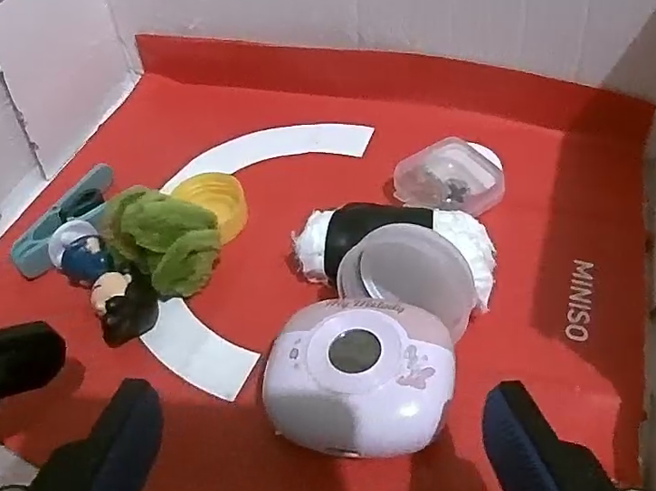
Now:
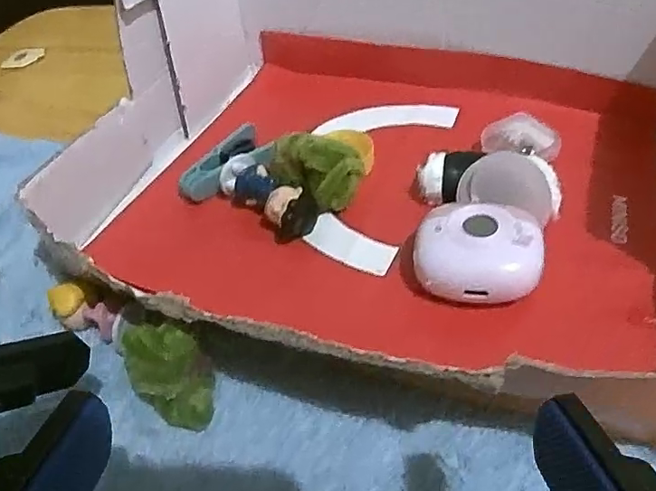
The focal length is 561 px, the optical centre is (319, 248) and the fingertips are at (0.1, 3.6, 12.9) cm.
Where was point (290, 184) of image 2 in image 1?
[120, 268]
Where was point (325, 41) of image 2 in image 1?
[211, 43]
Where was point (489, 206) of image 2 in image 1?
[375, 312]
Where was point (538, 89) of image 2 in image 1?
[482, 99]
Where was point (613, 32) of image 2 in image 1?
[584, 19]
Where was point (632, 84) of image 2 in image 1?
[609, 92]
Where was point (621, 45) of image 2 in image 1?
[596, 37]
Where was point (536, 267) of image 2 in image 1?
[434, 413]
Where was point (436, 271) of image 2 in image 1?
[288, 420]
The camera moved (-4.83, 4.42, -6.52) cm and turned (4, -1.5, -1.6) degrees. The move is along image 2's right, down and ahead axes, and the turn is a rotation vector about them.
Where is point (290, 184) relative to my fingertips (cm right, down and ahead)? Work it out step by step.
Match in image 1: (120, 268)
Lens distortion: small
Without the rotation = (120, 268) rotated by (-4, 1.5, 1.6) degrees = (135, 302)
Parallax in x = 135 - 290 = -155 px
Pixels from centre = 135 - 319 = -184 px
Depth = (focal length * move right - pixels from centre * move ahead) / parallax = (561 * (-4.83) - (-184) * (-6.52)) / (-155) = (-2709.63 - 1199.68) / (-155) = -3909.31 / (-155) = 25.2 cm
Right of the camera = (x - centre x) * depth / focal length = (290 - 319) * 25.2 / 561 = -1.3 cm
Down from the camera = (y - centre y) * depth / focal length = (184 - 248) * 25.2 / 561 = -2.9 cm
From the fingertips = (right, down, depth) - fingertips = (-1.3, -2.9, 25.2) - (0.1, 3.6, 12.9) = (-1.4, -6.5, 12.3) cm
If I closed now, would that point be between the fingertips? no
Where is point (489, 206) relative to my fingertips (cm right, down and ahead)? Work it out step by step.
Match in image 1: (375, 312)
Lens distortion: small
Without the rotation = (375, 312) rotated by (-4, 1.5, 1.6) degrees = (388, 354)
Parallax in y = 354 - 206 = 148 px
Pixels from centre = 354 - 248 = 106 px
Depth = (focal length * move down - pixels from centre * move ahead) / parallax = (561 * 4.42 - 106 * (-6.52)) / 148 = (2479.62 - (-691.12)) / 148 = 3170.74 / 148 = 21.4 cm
Right of the camera: about 6.7 cm
Down from the camera: about -1.6 cm
From the fingertips = (right, down, depth) - fingertips = (6.7, -1.6, 21.4) - (0.1, 3.6, 12.9) = (6.6, -5.2, 8.5) cm
If I closed now, would that point be between the fingertips? no
